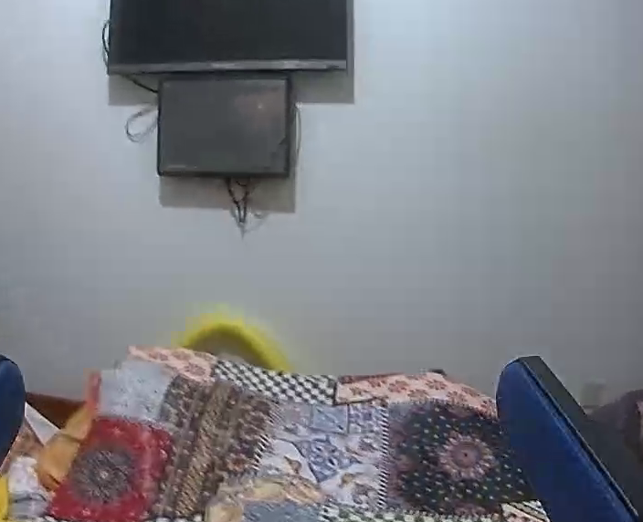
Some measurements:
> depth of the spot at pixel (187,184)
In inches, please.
about 66.2 inches
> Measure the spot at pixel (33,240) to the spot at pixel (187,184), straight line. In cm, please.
about 58.0 centimetres
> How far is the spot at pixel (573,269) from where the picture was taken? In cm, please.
about 169.7 centimetres
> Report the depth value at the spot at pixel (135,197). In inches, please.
about 66.6 inches
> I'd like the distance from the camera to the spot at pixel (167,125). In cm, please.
about 157.9 centimetres
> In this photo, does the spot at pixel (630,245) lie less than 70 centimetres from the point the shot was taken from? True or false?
false
